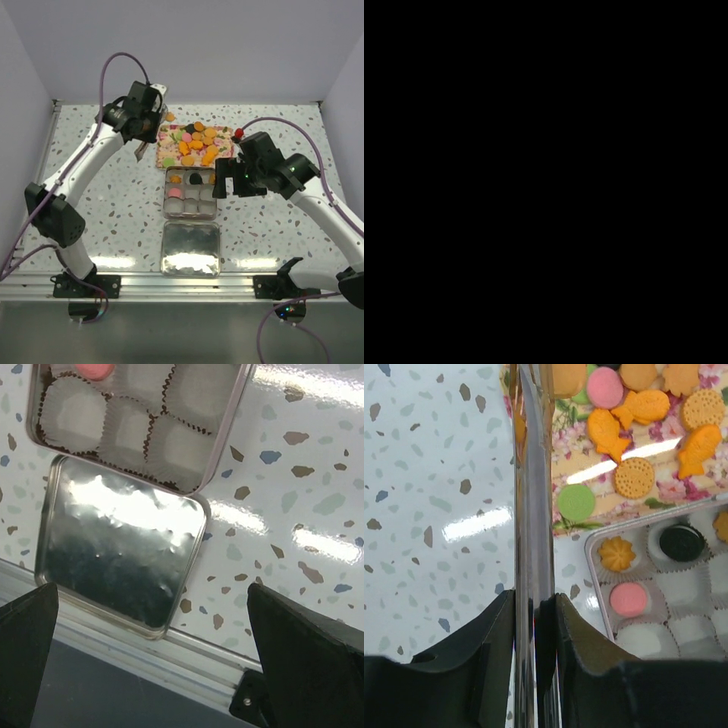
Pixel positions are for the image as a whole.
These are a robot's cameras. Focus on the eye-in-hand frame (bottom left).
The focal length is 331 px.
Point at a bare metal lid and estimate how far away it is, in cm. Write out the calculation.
Location: (123, 548)
Endpoints: (42, 524), (187, 574)
Apparent size = sqrt((187 - 42)**2 + (574 - 524)**2) = 153 px
Real size ~ 18.8 cm
Distance from the camera = focal length * real size / apparent size = 331 * 18.8 / 153 = 40.7 cm
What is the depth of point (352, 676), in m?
0.070
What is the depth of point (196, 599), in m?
0.381
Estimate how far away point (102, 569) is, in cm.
40.3
